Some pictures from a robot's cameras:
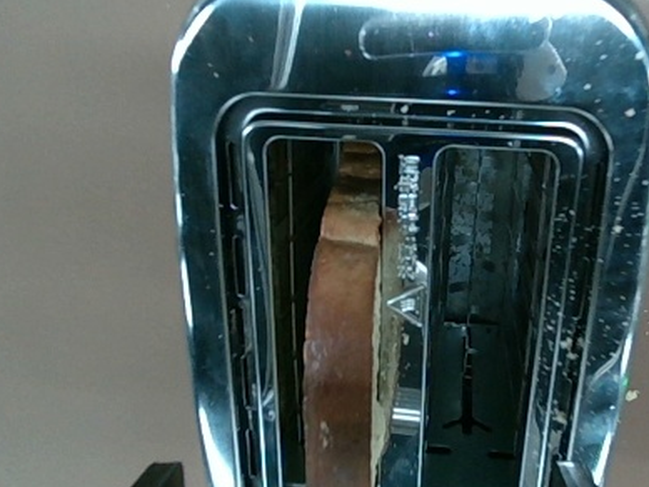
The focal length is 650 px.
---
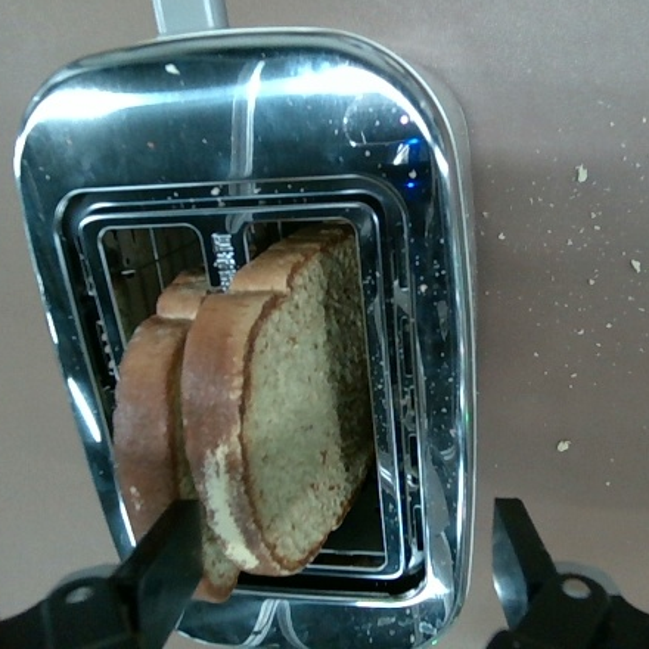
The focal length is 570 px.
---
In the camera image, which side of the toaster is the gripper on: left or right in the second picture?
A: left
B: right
B

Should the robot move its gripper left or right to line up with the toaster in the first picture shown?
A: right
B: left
A

